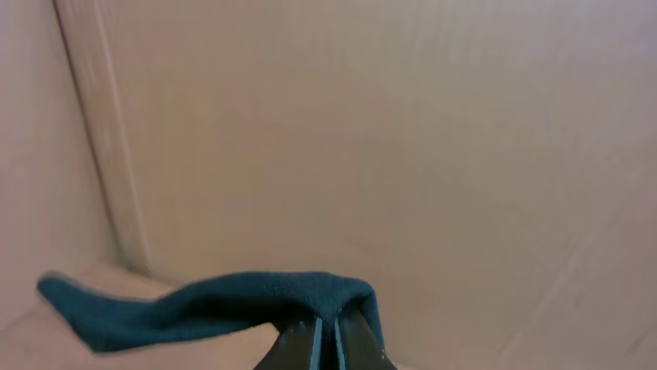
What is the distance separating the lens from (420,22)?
1.131 ft

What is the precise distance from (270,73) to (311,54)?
6.0 centimetres

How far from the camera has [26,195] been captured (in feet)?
1.71

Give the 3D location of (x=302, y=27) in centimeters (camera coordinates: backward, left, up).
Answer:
(-38.3, 3.1, 18.3)

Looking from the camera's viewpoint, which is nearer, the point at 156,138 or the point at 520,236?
the point at 520,236

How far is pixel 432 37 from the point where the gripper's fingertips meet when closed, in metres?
0.33

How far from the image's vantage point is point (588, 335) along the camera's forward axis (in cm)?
47.1

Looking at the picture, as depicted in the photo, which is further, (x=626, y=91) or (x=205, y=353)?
(x=205, y=353)

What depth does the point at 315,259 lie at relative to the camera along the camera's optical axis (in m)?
0.54

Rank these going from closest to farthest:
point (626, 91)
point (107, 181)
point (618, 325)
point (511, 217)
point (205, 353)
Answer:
point (626, 91) < point (511, 217) < point (618, 325) < point (205, 353) < point (107, 181)

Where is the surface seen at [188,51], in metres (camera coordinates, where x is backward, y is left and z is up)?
(-0.440, 0.187, 0.177)

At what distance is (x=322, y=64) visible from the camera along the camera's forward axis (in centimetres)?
39.4

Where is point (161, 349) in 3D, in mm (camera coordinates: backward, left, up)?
(-556, 283, -276)

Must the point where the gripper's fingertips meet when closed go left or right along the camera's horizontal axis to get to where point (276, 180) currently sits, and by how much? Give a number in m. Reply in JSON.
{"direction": "left", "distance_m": 0.077}

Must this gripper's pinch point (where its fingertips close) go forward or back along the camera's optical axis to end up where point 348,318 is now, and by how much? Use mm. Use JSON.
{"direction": "back", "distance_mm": 23}

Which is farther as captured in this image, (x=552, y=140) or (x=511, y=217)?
(x=511, y=217)

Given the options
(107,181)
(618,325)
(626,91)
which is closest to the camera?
(626,91)

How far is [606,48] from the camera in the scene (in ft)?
1.02

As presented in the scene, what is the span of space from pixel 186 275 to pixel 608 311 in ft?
2.30

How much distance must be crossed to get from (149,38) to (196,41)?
76 mm

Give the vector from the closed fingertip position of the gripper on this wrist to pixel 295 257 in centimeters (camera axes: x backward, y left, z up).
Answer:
(-46.0, 5.6, -8.5)

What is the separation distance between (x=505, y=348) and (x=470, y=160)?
333mm

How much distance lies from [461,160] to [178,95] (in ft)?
1.30

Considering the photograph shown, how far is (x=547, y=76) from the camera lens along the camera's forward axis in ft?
1.09

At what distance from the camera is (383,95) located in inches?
15.32

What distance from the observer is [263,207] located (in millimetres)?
522

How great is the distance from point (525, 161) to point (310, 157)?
261 millimetres
